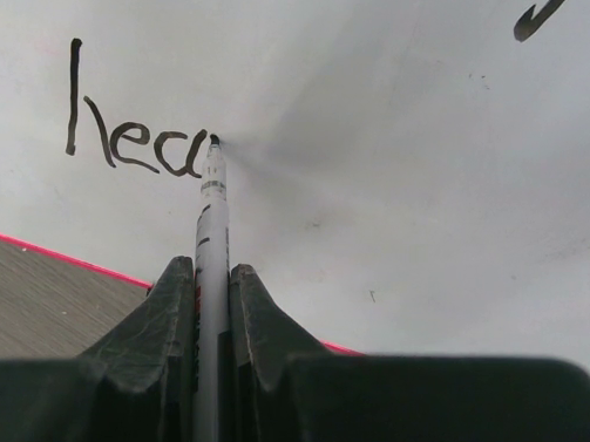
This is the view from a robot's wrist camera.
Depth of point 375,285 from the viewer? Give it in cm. 24.3cm or so.
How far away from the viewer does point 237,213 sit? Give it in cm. Looks like 21.8cm.
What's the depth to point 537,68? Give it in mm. The depth is 139mm.
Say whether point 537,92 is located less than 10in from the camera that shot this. Yep
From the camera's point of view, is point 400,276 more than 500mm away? Nope
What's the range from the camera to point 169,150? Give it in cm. Roughly 19.2cm from the viewpoint.
